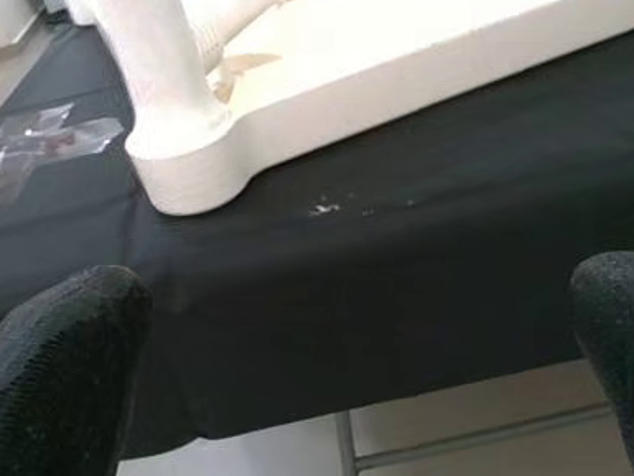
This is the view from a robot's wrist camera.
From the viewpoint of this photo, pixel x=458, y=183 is 0.301 metres away.
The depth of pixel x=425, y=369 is 0.306 metres.
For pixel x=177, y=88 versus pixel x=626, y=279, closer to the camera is pixel x=626, y=279.
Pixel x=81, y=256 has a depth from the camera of 0.308 metres.
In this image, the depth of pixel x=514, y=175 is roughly 0.298 metres.
